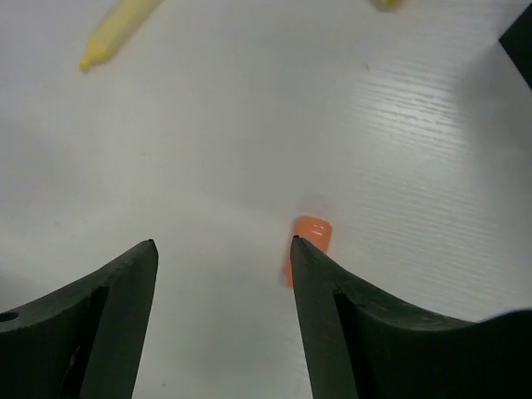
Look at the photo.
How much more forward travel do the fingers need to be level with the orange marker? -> Counting only the direction the gripper points, the orange marker is ahead of the jaw tips by 5.1 cm.
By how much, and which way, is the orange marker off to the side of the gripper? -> The lateral offset of the orange marker from the gripper fingertips is 5.5 cm to the right.
